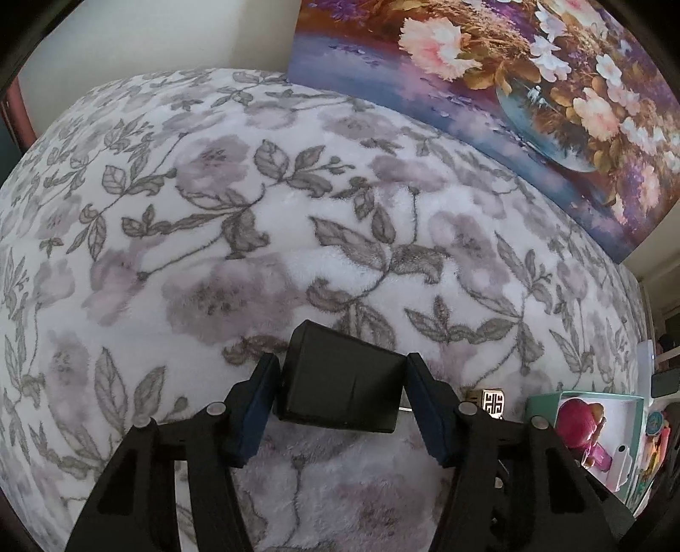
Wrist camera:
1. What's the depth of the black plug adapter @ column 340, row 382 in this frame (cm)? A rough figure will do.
10 cm
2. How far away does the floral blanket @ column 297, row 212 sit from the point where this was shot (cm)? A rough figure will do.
16 cm
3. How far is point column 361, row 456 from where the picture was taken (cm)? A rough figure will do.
11 cm
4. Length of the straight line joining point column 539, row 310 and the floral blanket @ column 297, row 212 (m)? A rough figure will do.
0.20 m
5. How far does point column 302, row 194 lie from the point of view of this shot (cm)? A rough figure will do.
17 cm
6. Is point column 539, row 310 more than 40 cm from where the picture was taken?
nope
